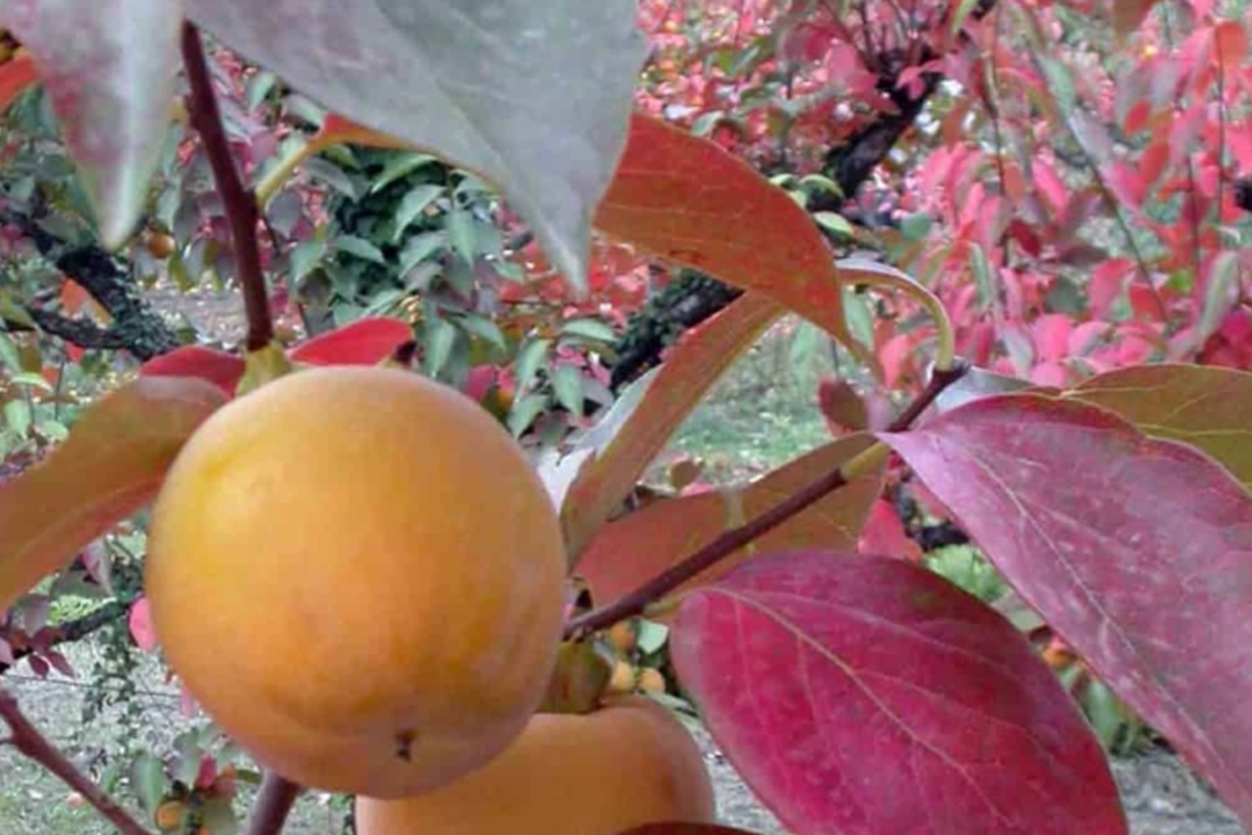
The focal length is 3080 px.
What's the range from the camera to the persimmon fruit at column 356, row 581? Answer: Approx. 50.2 cm
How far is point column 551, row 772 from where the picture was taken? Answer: Approx. 62.5 cm
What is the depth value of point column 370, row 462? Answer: Approx. 50.6 cm
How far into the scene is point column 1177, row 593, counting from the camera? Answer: Approx. 55.8 cm
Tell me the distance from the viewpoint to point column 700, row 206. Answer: Approx. 57.5 cm
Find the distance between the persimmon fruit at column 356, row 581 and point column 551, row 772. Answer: Approx. 13.4 cm
